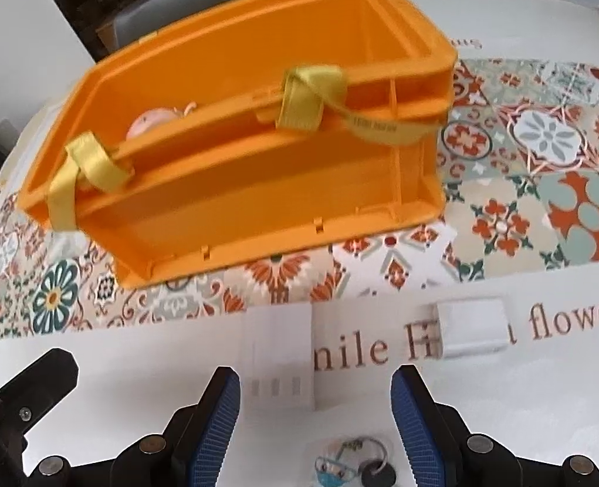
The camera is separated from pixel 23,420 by three inches.
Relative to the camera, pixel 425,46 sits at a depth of seven inches.
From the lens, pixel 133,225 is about ten inches away.
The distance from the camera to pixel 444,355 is eight inches.
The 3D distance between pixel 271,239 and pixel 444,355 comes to six inches.
